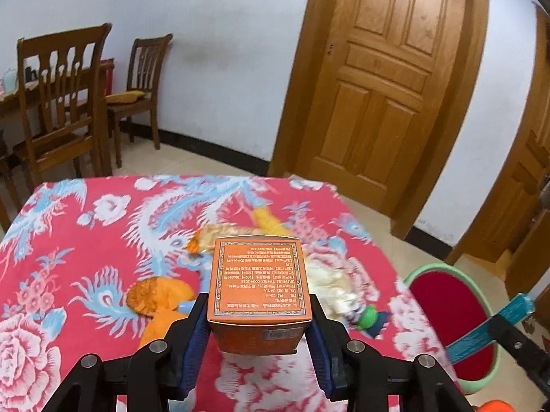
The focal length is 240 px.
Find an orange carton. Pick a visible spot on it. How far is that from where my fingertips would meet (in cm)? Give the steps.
Where the fingertips would meet: pixel (259, 300), depth ~ 13.1 cm
Orange carton: pixel (259, 305), depth ~ 10.0 cm
Ahead = object depth - fingertip depth = 10.0 - 13.1 = -3.1 cm
Right of the fingertips ~ 0.0 cm
Down from the fingertips ~ -0.6 cm
Distance = sqrt(ahead**2 + right**2 + down**2) = sqrt((-3.1)**2 + 0.0**2 + (-0.6)**2) = 3.2 cm
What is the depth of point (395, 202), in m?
1.459
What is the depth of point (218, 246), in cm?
12.2
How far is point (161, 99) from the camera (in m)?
1.558
